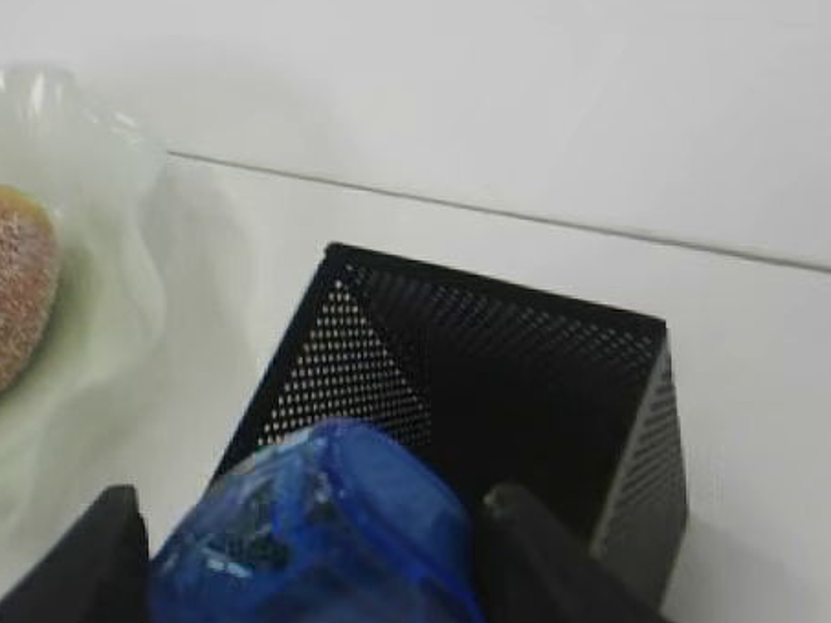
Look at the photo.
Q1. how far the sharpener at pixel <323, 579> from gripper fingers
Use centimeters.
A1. Close to 1.8 cm.

